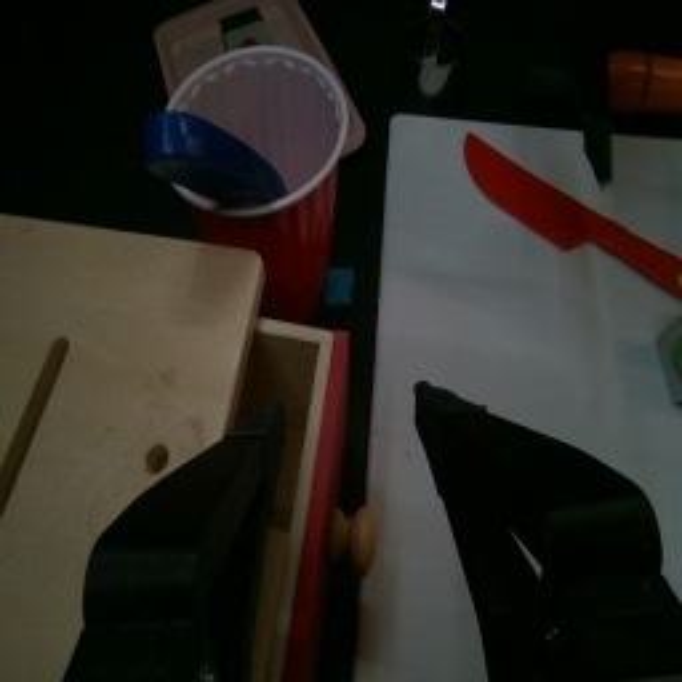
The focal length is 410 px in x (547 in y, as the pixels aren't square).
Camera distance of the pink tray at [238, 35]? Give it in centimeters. 37.3cm
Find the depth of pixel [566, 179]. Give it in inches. 11.6in
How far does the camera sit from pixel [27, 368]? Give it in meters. 0.147m
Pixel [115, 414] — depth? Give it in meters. 0.139m
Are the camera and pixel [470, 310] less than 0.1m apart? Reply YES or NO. NO
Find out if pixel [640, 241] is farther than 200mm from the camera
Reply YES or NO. YES
